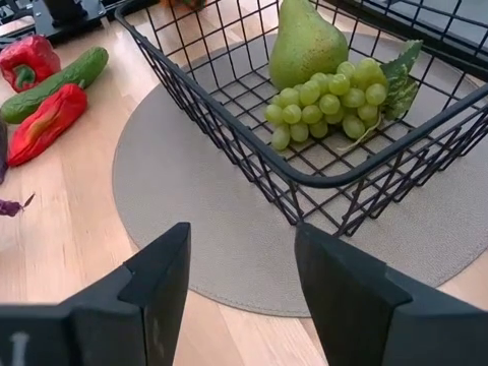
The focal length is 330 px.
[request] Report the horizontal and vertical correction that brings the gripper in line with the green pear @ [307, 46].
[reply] 6.6cm right / 6.9cm up
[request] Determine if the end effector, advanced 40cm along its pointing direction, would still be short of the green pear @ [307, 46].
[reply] no
